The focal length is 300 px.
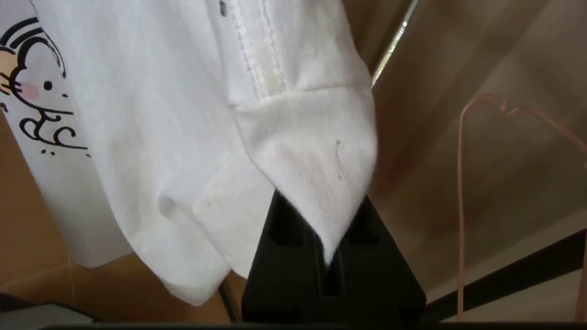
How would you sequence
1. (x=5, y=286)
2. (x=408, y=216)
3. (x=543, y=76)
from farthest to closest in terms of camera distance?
(x=5, y=286), (x=408, y=216), (x=543, y=76)

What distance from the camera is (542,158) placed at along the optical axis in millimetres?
420

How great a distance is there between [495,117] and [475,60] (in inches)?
3.79

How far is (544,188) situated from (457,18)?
0.294m

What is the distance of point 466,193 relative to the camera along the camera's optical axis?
54.5cm

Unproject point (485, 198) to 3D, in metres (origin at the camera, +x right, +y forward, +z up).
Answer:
(0.332, 0.512, -0.055)

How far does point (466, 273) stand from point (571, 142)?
0.317 meters

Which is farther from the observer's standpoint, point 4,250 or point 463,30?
point 4,250

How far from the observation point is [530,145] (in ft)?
1.408

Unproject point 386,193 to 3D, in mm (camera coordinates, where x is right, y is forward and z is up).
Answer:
(226, 730, -67)

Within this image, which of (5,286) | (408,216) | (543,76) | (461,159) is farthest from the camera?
(5,286)

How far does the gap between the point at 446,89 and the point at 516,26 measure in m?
0.141

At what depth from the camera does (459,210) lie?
0.556 metres

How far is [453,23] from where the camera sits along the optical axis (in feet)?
1.579

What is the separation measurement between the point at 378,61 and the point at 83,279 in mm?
1204

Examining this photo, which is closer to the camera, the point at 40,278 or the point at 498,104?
the point at 498,104

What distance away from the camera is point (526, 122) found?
1.400ft

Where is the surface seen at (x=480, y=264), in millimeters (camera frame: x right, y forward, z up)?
(348, 552, -183)

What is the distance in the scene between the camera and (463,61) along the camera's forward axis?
483 mm

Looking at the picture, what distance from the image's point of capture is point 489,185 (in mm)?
501

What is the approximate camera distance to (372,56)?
64.9 cm

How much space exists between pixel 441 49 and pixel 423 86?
74 mm

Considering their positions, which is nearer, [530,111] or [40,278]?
[530,111]
